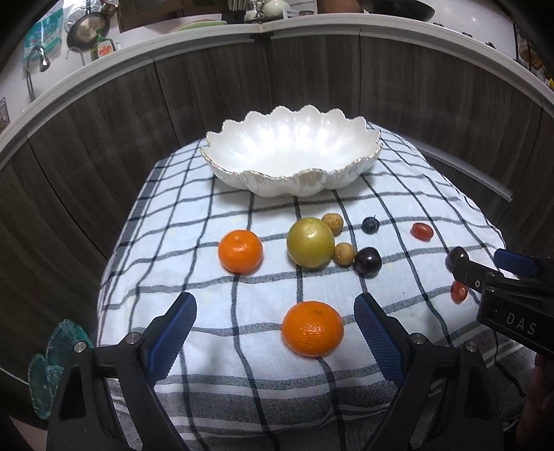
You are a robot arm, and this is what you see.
**Is the green fruit at [310, 240] too wide to fit between the fingers when they open to 90mm? (Y/N)**
N

**With respect to the image's vertical axis, is the orange at [312, 329] displaced down or up from the green fruit at [310, 240]?**
down

**Looking at the green fruit at [310, 240], would the white bowl at [304, 152] have to come closer to the camera or go farther from it to end up there?**
closer

**Seen from the camera, does the blueberry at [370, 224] appear farther or closer than the white bowl at [304, 152]?**
closer

**When the blueberry is moved to the orange at [312, 329], is the motion up or down in the image?**
down

**Relative to where the blueberry is, is the orange at [312, 329] farther from the lens or closer to it?**
closer

**To get the green fruit at [310, 240] to the white bowl at [304, 152], which way does it have to go in the frame: down or up?**
up

